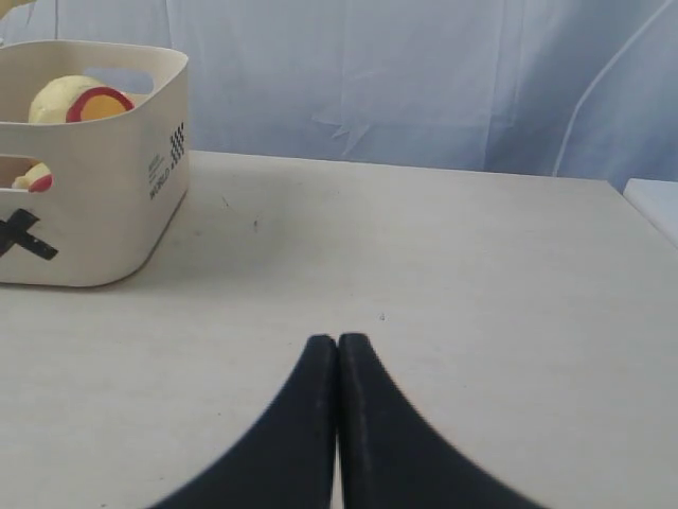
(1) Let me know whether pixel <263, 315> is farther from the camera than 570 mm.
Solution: No.
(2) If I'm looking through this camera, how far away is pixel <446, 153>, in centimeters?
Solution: 78.2 cm.
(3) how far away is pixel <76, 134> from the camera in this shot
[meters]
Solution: 0.346 m.
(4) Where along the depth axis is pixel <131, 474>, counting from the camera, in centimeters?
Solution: 29.0 cm.
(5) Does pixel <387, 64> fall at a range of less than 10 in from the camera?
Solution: No.
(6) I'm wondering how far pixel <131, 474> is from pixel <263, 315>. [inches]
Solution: 5.8 in.
